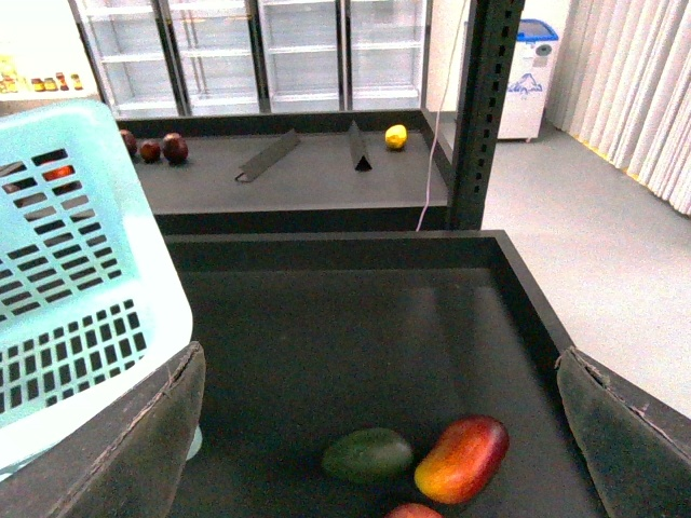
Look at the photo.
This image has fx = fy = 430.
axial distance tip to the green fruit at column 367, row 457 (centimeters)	21.7
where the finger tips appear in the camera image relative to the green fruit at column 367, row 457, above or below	above
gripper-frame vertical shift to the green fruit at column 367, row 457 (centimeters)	33.8 down
